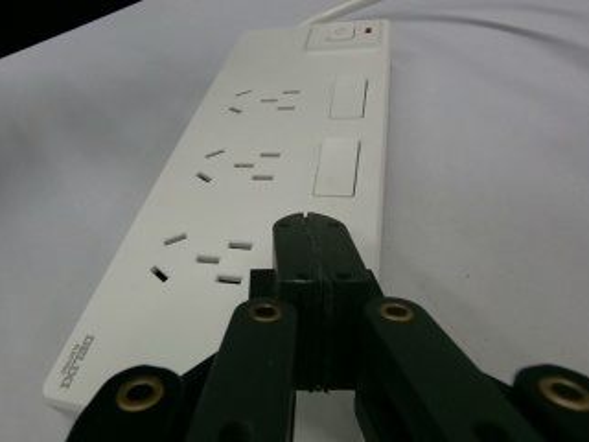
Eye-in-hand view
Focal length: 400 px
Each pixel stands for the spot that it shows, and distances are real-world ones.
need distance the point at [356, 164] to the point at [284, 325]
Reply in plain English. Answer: As the crow flies, the point at [356, 164] to the point at [284, 325] is 8.6 cm.
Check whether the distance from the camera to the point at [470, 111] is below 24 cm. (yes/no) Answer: yes
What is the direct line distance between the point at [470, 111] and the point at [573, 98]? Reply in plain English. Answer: The estimated distance from the point at [573, 98] to the point at [470, 111] is 4.4 cm.
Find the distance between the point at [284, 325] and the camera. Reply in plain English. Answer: Judging by eye, the point at [284, 325] is 6.8 cm from the camera.
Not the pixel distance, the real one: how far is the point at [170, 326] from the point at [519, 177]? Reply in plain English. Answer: Measured in 3D, the distance from the point at [170, 326] to the point at [519, 177] is 14.0 cm.
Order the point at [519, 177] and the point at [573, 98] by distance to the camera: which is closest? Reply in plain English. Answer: Depth-wise, of the point at [519, 177] and the point at [573, 98], the nearer is the point at [519, 177].
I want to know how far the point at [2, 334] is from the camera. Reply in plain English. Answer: The estimated depth of the point at [2, 334] from the camera is 14.5 cm.
